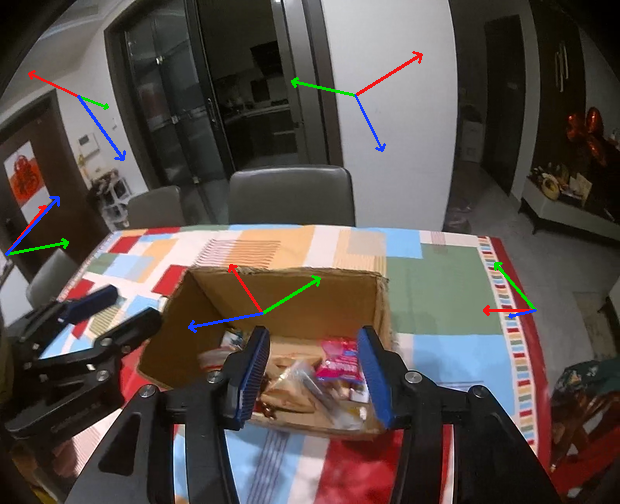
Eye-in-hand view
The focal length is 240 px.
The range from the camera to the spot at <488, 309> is thirty-three centimetres.
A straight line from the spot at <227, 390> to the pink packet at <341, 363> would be twenty-one centimetres long.
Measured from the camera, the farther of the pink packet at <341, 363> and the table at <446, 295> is the table.
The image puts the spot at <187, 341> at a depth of twenty-six centimetres.
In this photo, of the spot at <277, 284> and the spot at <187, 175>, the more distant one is the spot at <187, 175>.
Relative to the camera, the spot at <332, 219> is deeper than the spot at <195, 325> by thirty-one centimetres.
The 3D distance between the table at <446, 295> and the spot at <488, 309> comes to nine centimetres.
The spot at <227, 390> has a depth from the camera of eight centimetres.
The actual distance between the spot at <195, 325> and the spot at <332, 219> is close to forty-two centimetres.
